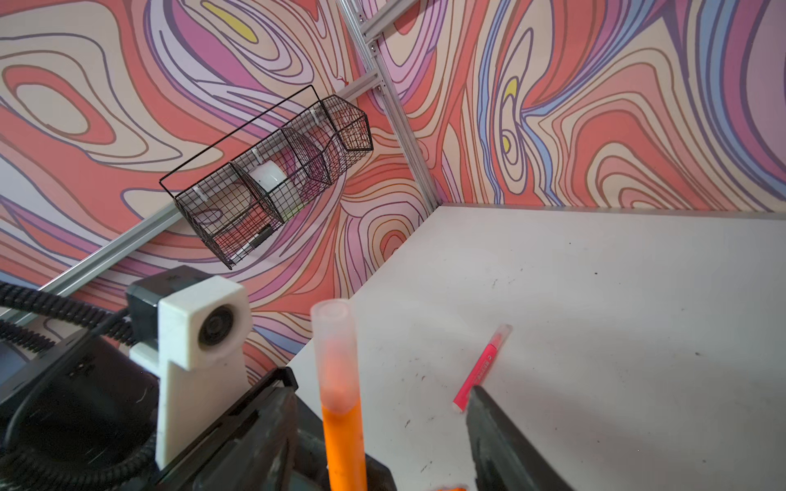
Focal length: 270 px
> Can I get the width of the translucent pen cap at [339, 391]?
17 millimetres
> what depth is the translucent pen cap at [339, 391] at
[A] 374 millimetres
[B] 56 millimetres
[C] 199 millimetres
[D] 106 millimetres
D
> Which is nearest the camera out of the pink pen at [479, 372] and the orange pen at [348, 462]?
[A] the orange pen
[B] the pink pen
A
